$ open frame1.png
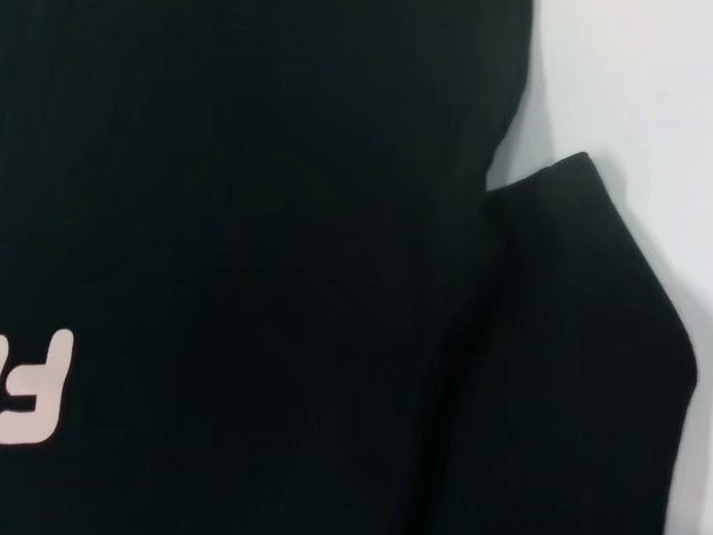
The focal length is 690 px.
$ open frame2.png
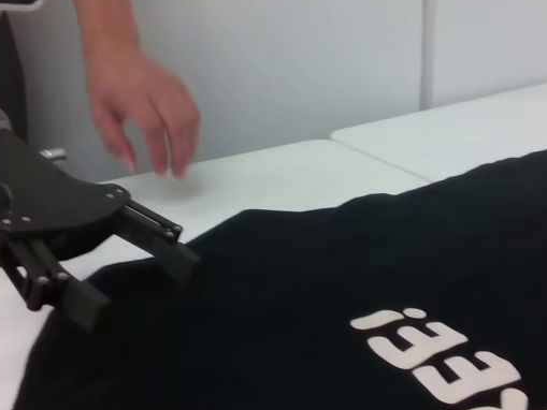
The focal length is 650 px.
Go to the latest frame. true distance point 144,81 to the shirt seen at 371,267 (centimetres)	26.1
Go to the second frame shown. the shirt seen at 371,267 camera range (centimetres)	47.8
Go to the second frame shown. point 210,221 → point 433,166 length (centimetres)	25.1
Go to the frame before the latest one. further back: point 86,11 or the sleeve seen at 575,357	point 86,11
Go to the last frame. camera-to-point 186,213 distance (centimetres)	62.5
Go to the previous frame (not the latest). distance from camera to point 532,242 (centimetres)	22.9
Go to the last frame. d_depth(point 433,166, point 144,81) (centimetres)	11.1
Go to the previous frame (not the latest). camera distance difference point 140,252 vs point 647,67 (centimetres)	6.2
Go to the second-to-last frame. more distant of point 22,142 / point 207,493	point 22,142
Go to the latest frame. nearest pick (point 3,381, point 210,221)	point 3,381
